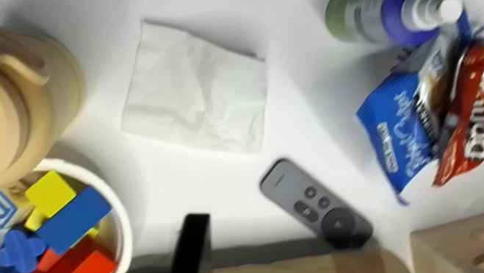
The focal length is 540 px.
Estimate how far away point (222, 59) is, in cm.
49.2
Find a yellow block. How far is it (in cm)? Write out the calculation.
Pixel: (50, 194)
Edge pixels: (30, 186), (54, 214)
Apparent size = sqrt((54 - 30)^2 + (214 - 186)^2) = 37 px
Real size ≈ 3.0 cm
Depth = focal length * real size / apparent size = 540 * 3.0 / 37 = 43.8 cm
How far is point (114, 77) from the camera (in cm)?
50.8
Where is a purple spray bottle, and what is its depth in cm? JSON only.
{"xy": [394, 11], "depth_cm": 41.2}
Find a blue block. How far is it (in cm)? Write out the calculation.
Pixel: (74, 221)
Edge pixels: (46, 244), (102, 196)
Apparent size = sqrt((102 - 46)^2 + (244 - 196)^2) = 74 px
Real size ≈ 6.1 cm
Depth = focal length * real size / apparent size = 540 * 6.1 / 74 = 44.5 cm
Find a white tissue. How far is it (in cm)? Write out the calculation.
Pixel: (195, 89)
Edge pixels: (131, 76), (265, 104)
Apparent size = sqrt((265 - 131)^2 + (104 - 76)^2) = 137 px
Real size ≈ 13.1 cm
Depth = focal length * real size / apparent size = 540 * 13.1 / 137 = 51.6 cm
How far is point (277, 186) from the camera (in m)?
0.566
